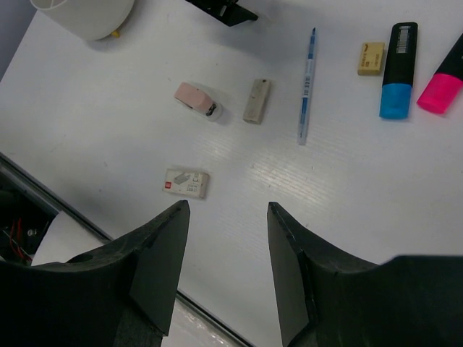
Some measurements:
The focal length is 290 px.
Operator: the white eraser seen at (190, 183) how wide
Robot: It's about 3.0 centimeters across.
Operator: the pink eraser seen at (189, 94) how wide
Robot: It's about 2.4 centimeters across.
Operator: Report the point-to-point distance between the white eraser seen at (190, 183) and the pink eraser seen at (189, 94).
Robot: Best guess: 11.1 centimeters.
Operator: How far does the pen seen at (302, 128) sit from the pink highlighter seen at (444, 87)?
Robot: Around 13.7 centimeters.
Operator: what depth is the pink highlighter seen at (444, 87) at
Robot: Its depth is about 26.3 centimeters.
